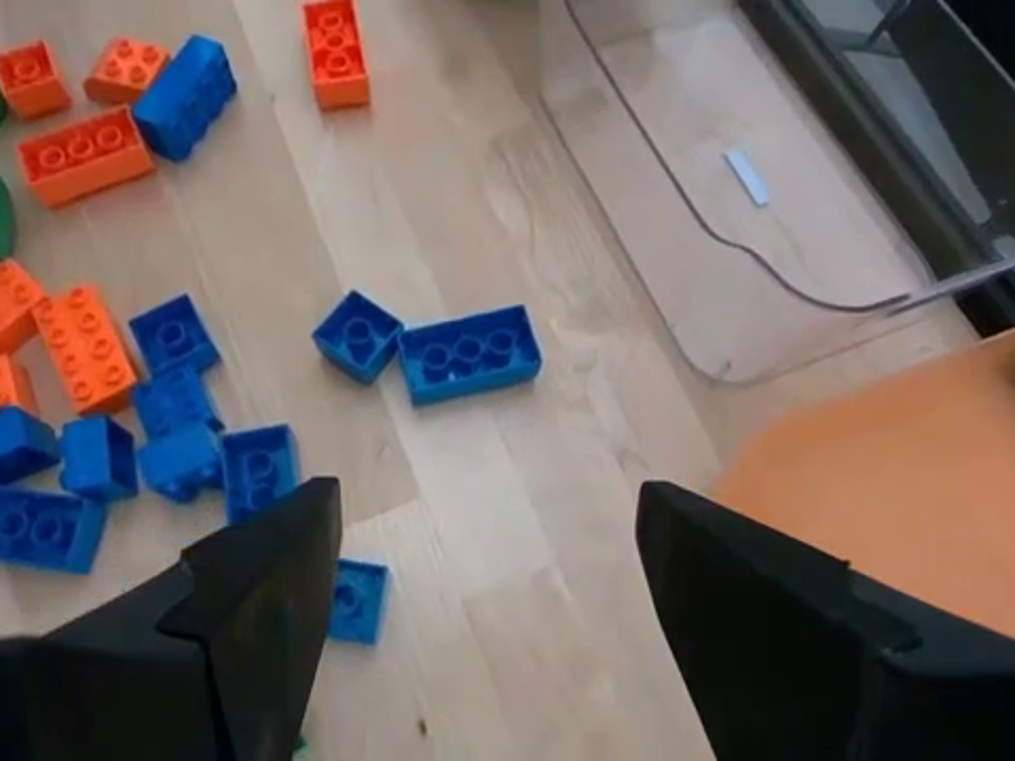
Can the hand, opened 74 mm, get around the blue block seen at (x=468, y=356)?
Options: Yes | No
Yes
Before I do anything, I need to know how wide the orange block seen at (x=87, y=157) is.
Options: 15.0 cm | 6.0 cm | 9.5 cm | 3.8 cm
3.8 cm
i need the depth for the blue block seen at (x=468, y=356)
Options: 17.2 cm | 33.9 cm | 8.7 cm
33.9 cm
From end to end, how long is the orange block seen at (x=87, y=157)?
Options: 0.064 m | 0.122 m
0.064 m
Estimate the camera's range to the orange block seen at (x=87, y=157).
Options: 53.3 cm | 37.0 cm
37.0 cm
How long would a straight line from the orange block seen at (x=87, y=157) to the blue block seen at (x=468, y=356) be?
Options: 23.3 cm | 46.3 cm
23.3 cm
